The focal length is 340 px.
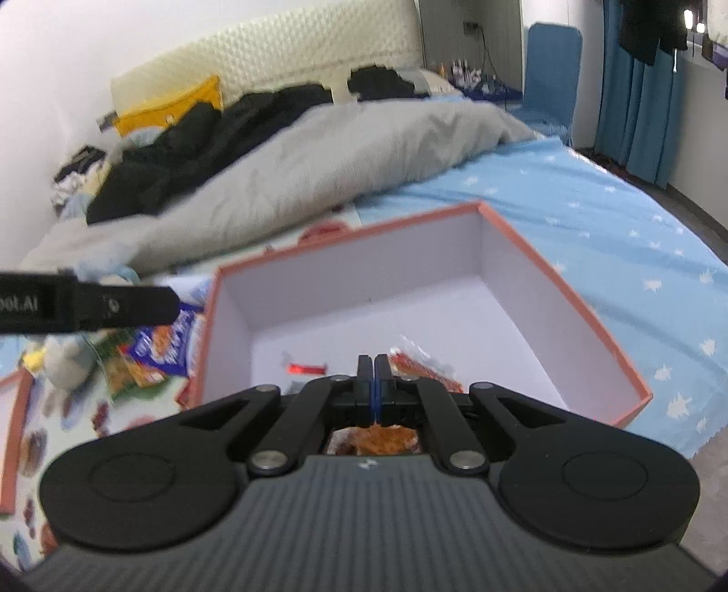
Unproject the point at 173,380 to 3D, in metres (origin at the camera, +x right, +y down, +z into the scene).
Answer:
(-0.272, 0.136, 0.398)

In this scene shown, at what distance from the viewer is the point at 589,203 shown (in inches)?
22.04

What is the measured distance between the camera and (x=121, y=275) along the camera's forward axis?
0.48 m

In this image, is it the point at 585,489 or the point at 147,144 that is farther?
the point at 147,144

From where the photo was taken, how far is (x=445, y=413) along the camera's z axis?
7.6 cm

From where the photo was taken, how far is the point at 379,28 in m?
1.50

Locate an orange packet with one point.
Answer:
[378, 440]

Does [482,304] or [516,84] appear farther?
[516,84]

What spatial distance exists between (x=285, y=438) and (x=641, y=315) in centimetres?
47.6

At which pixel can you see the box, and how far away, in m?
(569, 292), 0.262 m

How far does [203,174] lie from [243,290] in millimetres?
452

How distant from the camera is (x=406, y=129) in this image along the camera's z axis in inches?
25.29

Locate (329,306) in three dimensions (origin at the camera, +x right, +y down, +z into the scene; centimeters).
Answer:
(-5.3, 3.3, 44.7)

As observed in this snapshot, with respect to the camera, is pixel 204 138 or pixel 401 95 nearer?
pixel 204 138

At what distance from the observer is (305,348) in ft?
1.36

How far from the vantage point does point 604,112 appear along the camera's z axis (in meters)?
1.65

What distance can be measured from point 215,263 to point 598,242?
67.6cm

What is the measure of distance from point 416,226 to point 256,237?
0.33 m

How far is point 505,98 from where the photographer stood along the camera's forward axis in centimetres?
151.6
